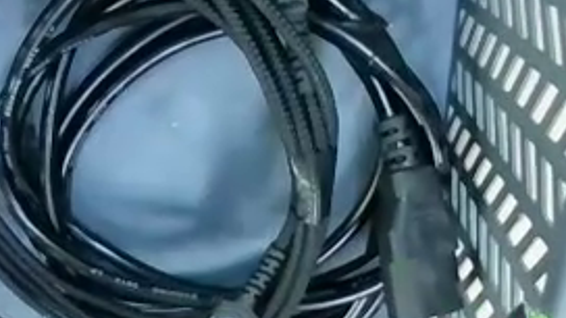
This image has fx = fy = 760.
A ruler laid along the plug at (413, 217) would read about 5.9 cm.
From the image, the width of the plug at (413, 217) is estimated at 2.3 cm.
